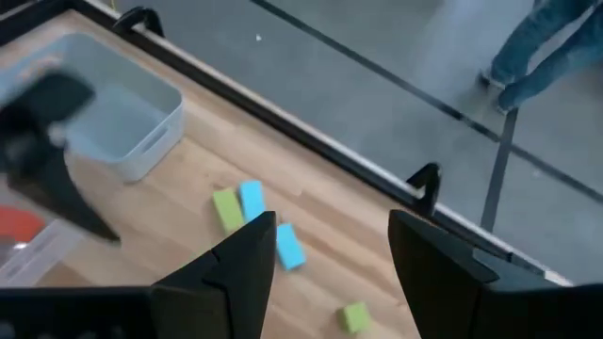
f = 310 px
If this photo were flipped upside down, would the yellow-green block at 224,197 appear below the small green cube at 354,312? yes
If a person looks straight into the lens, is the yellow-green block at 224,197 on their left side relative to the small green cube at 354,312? no
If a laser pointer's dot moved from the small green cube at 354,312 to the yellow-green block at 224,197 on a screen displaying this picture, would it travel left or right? left
